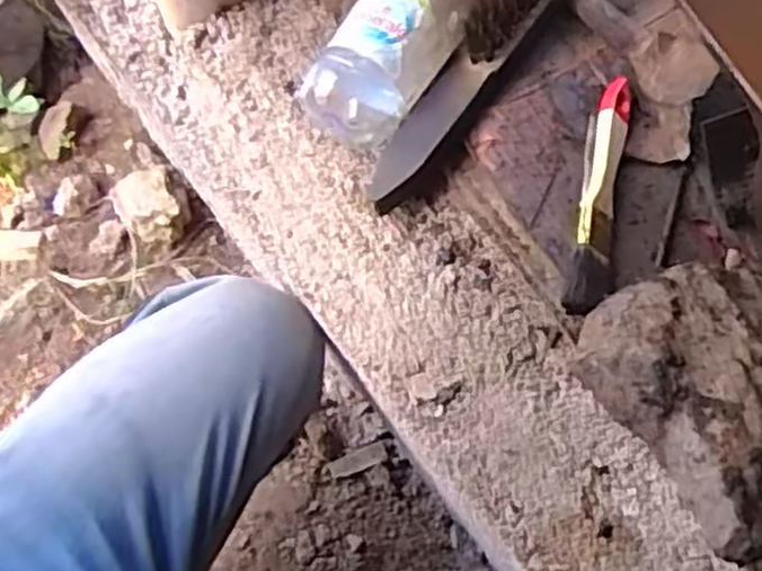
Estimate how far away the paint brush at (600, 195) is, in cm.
51.4
